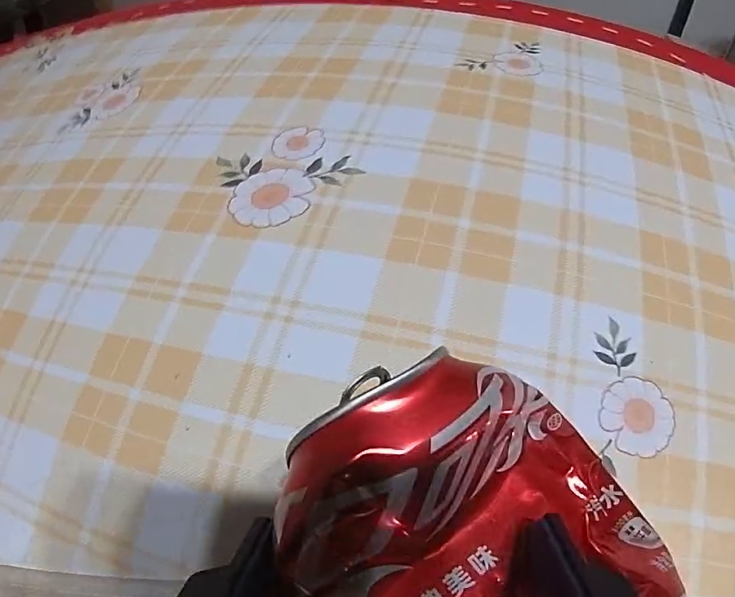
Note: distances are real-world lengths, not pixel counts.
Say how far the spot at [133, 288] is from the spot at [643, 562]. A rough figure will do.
21 cm
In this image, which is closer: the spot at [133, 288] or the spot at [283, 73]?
The spot at [133, 288]
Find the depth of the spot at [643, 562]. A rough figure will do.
9 cm
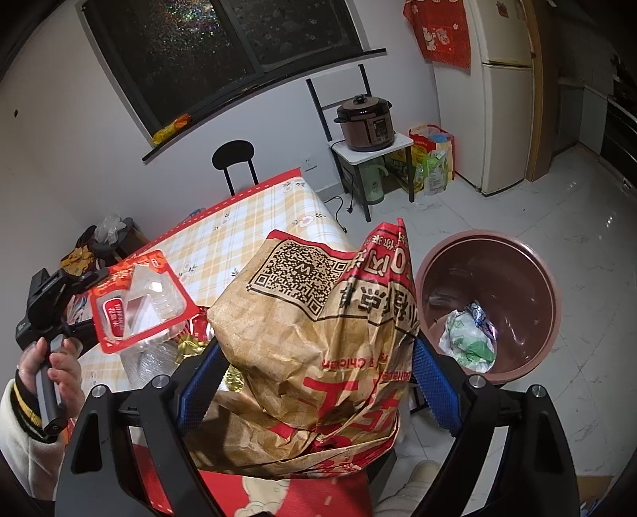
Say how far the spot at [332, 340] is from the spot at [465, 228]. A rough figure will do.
141 cm
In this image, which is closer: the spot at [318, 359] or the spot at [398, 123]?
The spot at [318, 359]
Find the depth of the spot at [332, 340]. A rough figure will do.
8 cm
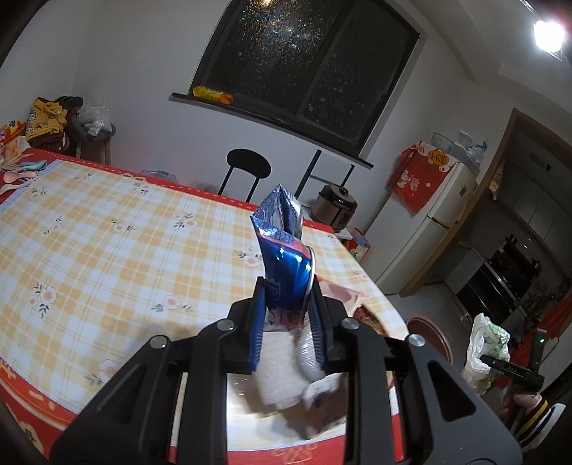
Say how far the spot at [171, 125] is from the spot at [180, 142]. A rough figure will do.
13 cm
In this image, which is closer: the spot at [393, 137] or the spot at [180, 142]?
The spot at [180, 142]
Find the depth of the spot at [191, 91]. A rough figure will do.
102 cm
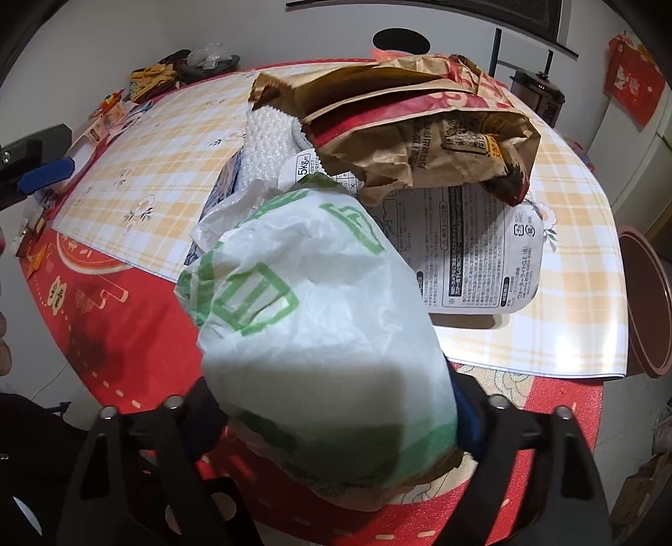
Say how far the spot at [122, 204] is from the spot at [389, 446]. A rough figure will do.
46 cm
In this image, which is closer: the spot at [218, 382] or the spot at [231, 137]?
The spot at [218, 382]
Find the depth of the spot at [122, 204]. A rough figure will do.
30 cm
